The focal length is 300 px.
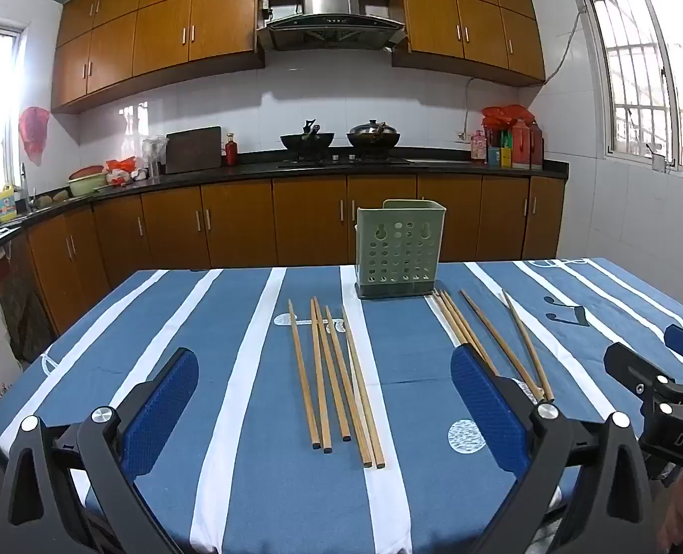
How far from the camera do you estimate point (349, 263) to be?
1.668 m

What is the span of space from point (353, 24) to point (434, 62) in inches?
25.34

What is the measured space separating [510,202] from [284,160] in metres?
1.488

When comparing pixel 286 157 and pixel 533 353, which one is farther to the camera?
pixel 286 157

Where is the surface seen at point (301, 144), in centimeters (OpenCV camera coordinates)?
(-21.9, -73.1, 156.7)

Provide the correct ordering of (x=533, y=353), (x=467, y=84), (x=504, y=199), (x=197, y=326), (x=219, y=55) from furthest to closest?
(x=467, y=84)
(x=504, y=199)
(x=219, y=55)
(x=197, y=326)
(x=533, y=353)

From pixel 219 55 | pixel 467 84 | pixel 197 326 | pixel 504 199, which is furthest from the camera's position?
pixel 467 84

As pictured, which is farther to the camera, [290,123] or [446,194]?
[290,123]

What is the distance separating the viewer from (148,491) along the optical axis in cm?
16.2

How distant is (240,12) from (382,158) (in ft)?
4.161

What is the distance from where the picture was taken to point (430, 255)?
1.509 feet

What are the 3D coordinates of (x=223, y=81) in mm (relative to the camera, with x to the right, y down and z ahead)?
(-788, -1329, 1650)

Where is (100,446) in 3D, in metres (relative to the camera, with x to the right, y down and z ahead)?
(-0.054, 0.040, 0.045)

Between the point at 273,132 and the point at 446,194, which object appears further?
the point at 273,132

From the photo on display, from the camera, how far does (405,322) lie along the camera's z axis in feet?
1.350

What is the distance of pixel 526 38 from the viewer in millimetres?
1369

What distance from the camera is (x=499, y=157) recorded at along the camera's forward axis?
1.875 metres

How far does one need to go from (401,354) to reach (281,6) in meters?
2.292

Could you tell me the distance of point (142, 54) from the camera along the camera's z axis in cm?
118.1

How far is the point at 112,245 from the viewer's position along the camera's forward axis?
4.719 feet

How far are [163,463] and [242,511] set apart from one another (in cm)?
8.4

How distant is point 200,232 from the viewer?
1491 millimetres

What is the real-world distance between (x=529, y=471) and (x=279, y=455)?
0.729 feet
